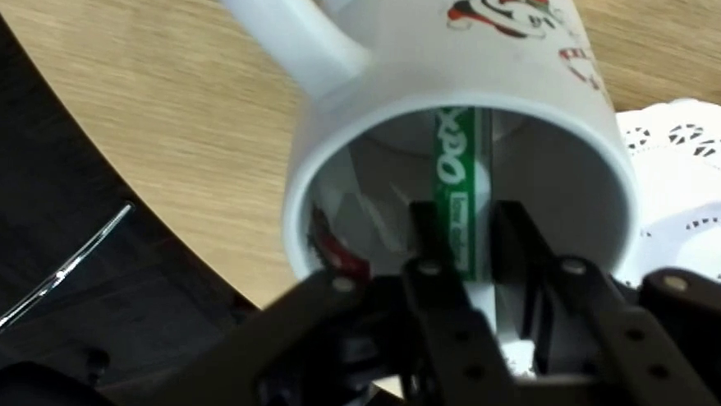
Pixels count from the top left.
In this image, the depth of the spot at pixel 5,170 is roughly 128.5 cm.
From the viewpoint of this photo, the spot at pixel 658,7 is 20.4 cm away.
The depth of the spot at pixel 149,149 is 26.0 cm.
